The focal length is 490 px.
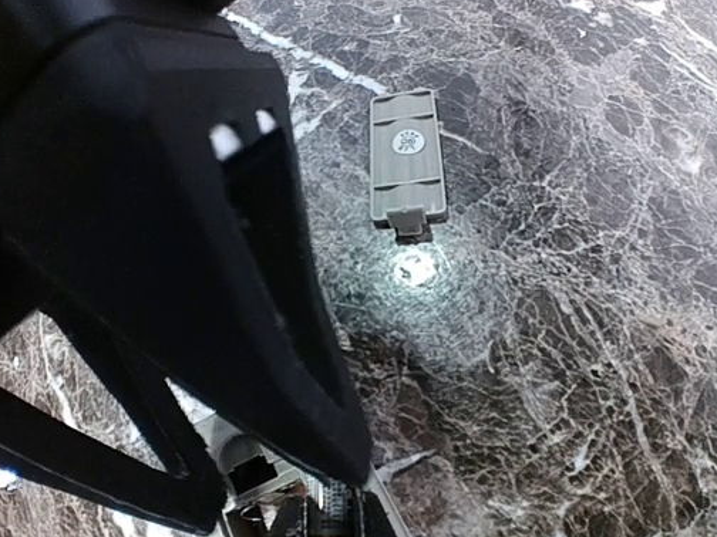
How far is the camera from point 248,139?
0.079 m

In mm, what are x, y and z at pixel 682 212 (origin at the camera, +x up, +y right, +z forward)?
(17, 100, 128)

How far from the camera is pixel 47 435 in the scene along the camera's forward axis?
0.067m

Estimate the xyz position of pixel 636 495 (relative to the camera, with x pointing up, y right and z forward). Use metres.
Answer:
(-0.056, 0.070, 0.099)

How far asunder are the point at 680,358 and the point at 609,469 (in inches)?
1.40

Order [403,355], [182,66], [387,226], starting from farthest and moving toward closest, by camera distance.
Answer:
[387,226] > [403,355] > [182,66]

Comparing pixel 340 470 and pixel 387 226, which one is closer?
pixel 340 470

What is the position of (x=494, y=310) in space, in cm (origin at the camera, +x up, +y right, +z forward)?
(-1.2, 3.8, 13.1)

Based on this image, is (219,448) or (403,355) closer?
(219,448)

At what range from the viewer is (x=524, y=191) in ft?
0.478

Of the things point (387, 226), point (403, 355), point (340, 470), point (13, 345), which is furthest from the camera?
point (13, 345)

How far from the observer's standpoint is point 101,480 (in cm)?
7.3

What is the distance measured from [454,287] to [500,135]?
0.058 metres

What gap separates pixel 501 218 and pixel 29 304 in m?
0.126

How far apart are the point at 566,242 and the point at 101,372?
12.7cm

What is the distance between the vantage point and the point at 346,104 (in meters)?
0.182

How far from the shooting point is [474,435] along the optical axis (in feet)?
0.386

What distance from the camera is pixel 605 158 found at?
143 mm

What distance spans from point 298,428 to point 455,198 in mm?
104

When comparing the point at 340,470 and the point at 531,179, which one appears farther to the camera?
the point at 531,179

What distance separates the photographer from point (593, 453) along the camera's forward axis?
0.352 feet

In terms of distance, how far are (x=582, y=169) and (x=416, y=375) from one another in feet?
0.275

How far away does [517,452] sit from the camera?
11.3 cm
